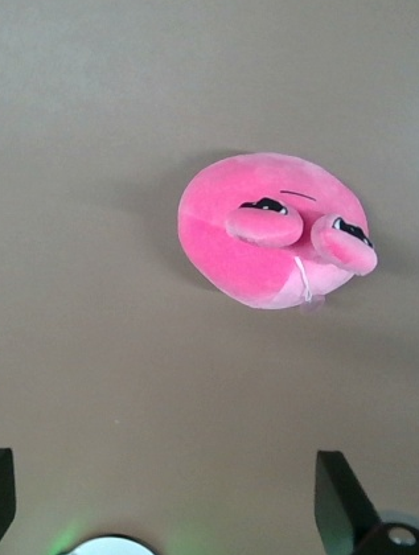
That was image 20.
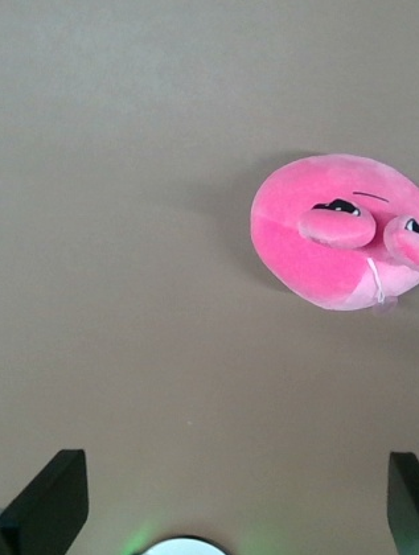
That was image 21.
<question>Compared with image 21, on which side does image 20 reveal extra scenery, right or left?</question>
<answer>right</answer>
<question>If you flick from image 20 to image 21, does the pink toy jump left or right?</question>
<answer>right</answer>
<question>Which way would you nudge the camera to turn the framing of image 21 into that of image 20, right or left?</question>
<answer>right</answer>
